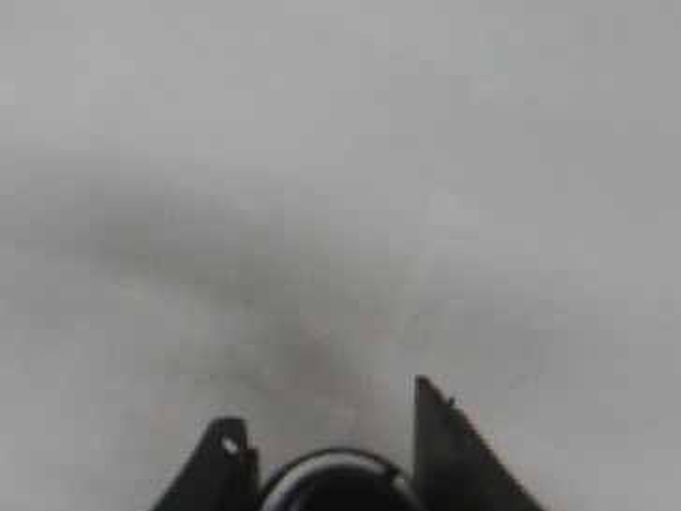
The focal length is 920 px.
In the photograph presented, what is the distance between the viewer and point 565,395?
17.3cm

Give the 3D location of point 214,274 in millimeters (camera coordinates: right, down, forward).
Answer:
(-25, 4, 181)

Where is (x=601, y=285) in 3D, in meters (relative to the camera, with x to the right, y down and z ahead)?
(0.048, 0.005, 0.171)

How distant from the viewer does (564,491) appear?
0.18 m

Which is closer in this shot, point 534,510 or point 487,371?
point 534,510

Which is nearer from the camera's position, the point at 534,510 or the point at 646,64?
the point at 534,510

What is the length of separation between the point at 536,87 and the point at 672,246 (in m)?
0.04

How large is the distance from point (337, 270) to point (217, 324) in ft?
0.10

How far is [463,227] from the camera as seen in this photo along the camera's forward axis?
17.2 cm

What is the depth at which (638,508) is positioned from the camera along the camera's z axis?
17.9 centimetres

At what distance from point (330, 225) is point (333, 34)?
0.134ft

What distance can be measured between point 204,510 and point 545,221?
10.5 cm

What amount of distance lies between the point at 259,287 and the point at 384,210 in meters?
0.03

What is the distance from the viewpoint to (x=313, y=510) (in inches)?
3.93

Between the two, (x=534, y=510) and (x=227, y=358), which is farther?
(x=227, y=358)

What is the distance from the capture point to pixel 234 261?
17.8 centimetres

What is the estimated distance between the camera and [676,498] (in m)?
0.18

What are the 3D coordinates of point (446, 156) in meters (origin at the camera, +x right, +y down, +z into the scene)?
(0.020, -0.019, 0.178)

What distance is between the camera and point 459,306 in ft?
0.56

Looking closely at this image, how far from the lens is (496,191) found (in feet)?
0.58
